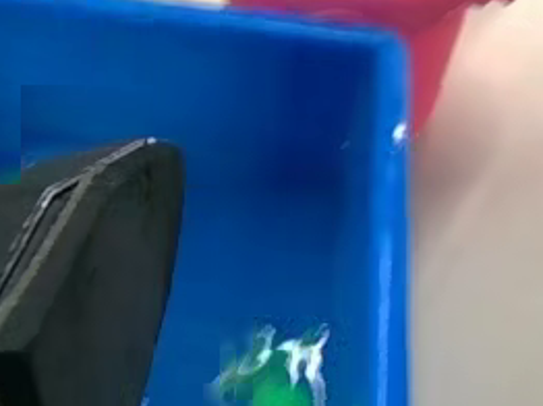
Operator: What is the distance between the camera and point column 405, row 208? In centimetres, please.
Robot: 19.8
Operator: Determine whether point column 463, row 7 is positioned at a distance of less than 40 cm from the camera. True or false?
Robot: True.
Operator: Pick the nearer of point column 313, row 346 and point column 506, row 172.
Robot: point column 313, row 346
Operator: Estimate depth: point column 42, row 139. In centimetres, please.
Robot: 27.7
